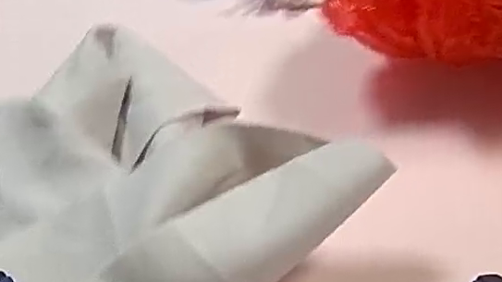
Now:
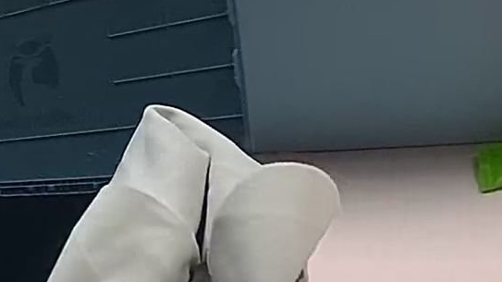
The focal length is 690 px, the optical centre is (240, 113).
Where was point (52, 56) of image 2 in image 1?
out of view
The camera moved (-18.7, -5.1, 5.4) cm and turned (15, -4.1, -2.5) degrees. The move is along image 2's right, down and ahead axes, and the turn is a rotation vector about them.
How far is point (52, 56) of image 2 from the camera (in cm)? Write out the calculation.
In image 1: out of view, so can't triangulate
Depth by eye ≈ 29.3 cm
